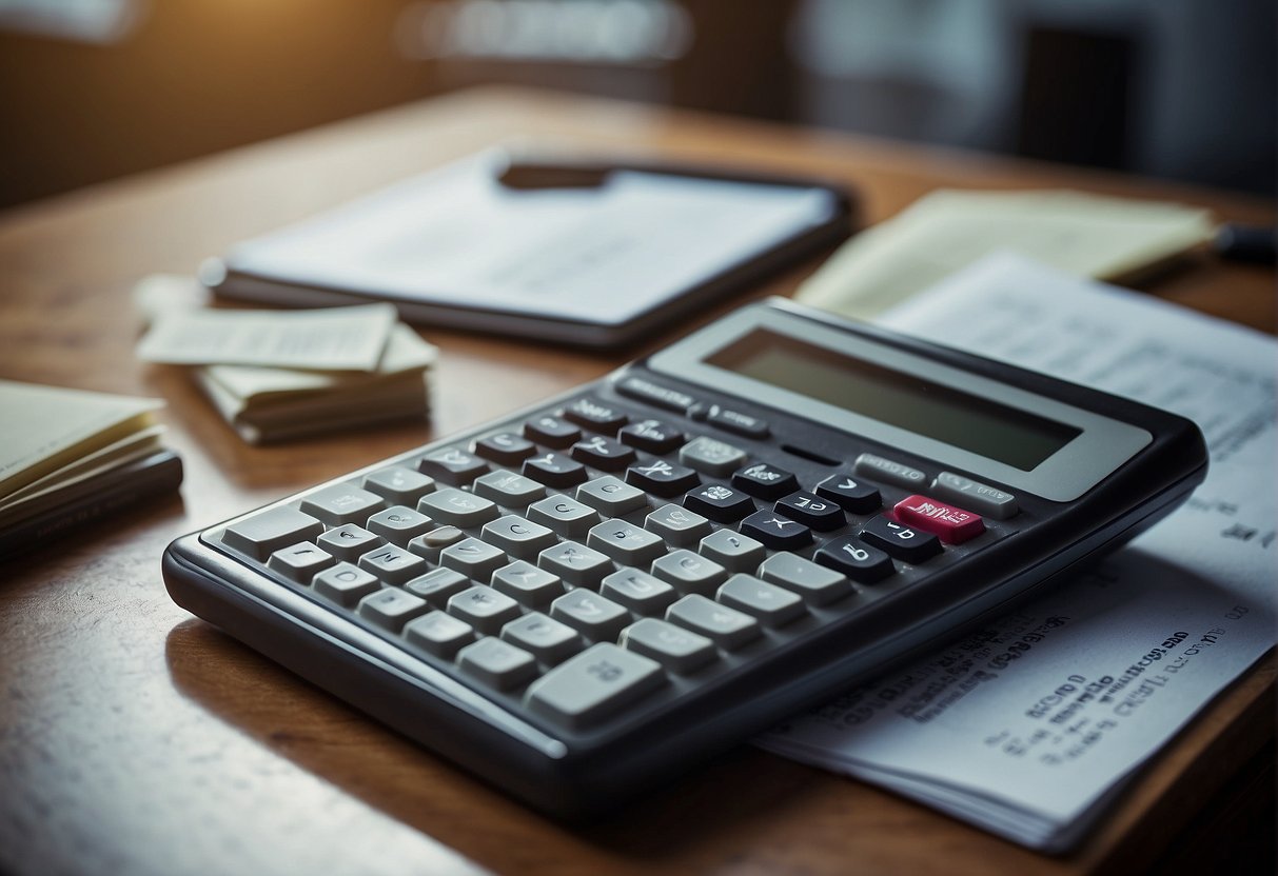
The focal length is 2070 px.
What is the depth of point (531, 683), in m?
0.343
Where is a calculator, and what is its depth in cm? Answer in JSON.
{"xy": [685, 544], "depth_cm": 37.7}
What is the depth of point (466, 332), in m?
0.528
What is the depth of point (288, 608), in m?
0.364
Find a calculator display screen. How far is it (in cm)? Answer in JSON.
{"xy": [898, 399], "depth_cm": 42.2}
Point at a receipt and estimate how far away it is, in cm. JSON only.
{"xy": [272, 337], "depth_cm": 49.6}
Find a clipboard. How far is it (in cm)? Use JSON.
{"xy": [544, 244], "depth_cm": 58.0}
